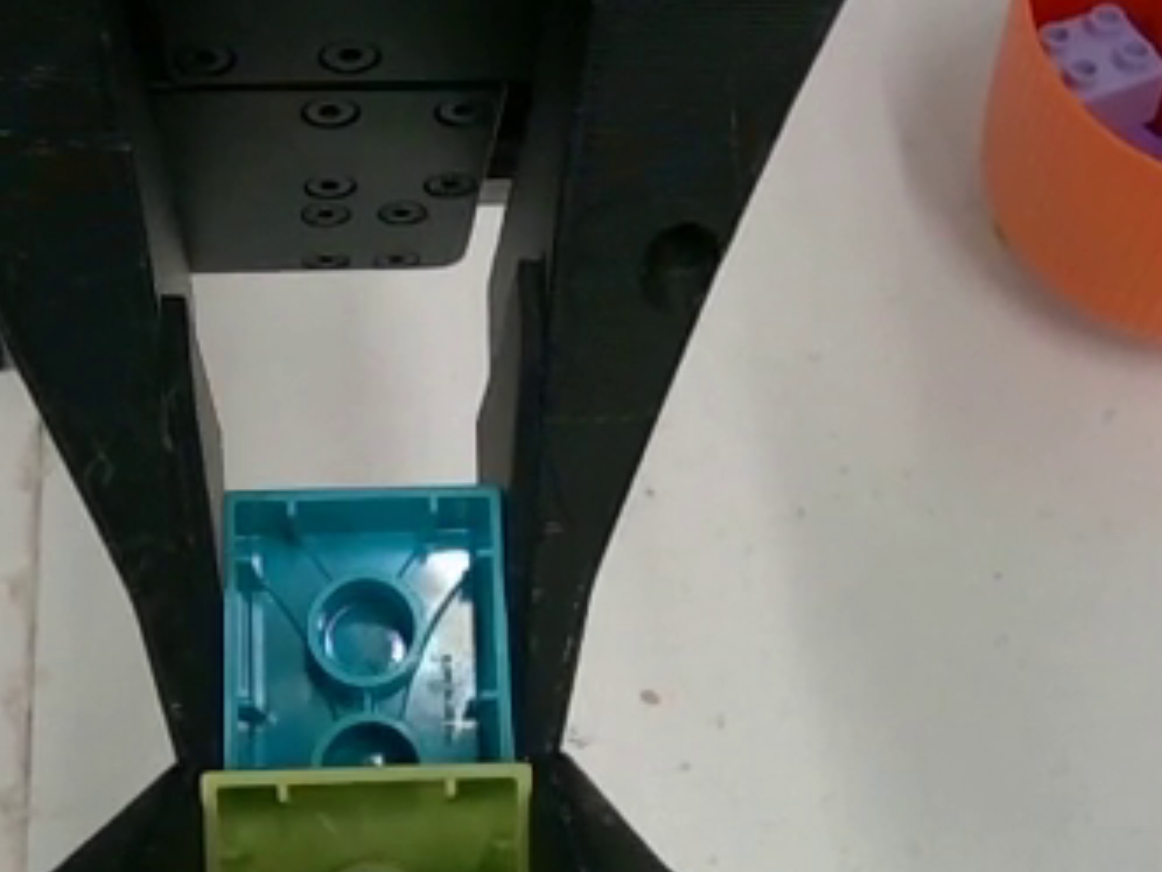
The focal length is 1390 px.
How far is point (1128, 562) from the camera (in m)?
0.421
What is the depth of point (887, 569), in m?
0.434
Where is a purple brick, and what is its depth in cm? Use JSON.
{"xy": [1100, 50], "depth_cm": 39.7}
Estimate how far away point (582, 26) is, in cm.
11.6
